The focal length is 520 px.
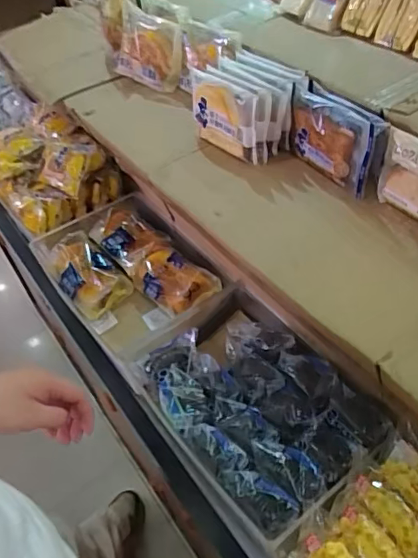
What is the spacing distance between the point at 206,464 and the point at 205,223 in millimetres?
308

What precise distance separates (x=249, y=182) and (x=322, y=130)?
0.424 feet

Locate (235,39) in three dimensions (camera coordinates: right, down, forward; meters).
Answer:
(0.042, -0.372, 0.809)

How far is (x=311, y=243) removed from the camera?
2.068 feet

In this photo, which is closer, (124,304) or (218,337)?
(218,337)

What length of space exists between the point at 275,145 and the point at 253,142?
3.6 centimetres

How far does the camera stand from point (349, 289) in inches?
22.69

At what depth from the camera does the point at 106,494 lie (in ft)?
4.724

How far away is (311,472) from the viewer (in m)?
0.543

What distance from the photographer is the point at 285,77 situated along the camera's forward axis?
2.356ft

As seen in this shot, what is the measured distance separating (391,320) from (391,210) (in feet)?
0.600

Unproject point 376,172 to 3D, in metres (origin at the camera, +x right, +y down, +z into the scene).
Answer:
(0.217, -0.137, 0.658)

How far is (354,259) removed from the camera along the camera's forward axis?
0.604m

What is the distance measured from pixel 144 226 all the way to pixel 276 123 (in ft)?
0.957

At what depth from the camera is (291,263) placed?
619 millimetres

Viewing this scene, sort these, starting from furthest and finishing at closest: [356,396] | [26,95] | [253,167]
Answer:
[26,95] > [253,167] > [356,396]

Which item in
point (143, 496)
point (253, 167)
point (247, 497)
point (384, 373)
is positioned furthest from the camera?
point (143, 496)

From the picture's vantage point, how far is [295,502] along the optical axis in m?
0.527

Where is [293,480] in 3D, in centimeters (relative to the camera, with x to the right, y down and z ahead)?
(9.1, 21.7, 54.7)

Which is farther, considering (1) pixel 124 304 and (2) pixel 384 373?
(1) pixel 124 304

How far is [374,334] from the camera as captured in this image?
20.51 inches

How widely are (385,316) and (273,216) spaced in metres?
0.211

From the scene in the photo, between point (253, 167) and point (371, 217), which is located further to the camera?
point (253, 167)
